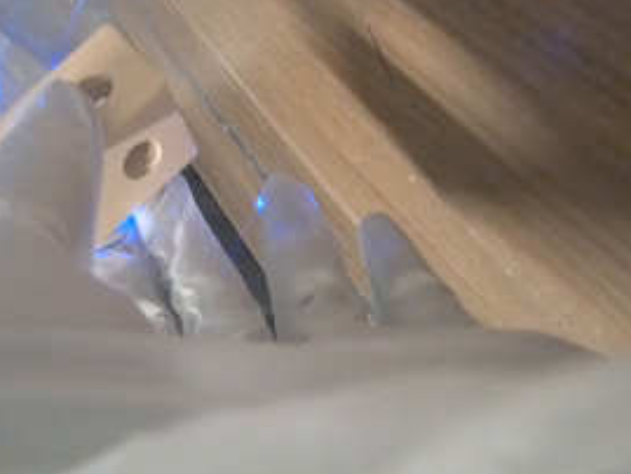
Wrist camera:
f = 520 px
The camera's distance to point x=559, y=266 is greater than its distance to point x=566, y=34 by 3.9 cm.
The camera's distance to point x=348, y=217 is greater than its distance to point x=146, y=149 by 17.4 cm.
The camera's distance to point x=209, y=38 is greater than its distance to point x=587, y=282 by 21.6 cm.
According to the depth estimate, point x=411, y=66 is 19.4 cm from the camera.
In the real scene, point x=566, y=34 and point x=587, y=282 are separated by 6.8 cm, point to point.
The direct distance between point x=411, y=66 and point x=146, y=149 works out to 9.9 cm.
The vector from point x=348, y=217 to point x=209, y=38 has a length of 17.0 cm.
